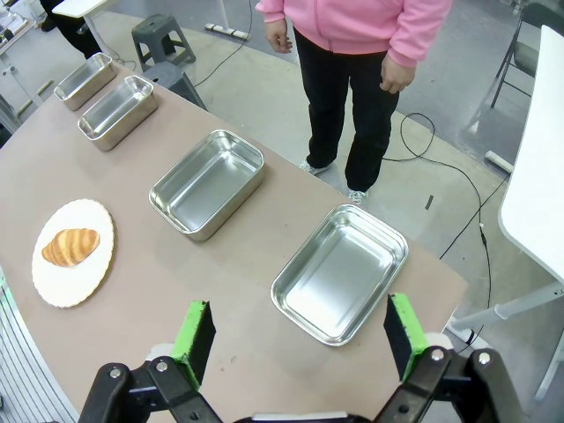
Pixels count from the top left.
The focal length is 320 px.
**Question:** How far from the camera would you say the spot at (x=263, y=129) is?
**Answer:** 71.4 in

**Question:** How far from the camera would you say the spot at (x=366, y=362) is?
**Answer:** 16.1 in

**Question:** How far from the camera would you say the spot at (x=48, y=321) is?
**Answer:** 18.5 in

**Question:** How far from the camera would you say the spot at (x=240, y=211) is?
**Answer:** 21.0 in

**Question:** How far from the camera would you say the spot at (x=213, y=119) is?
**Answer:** 24.9 in

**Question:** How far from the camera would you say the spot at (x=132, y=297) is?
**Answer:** 19.0 in

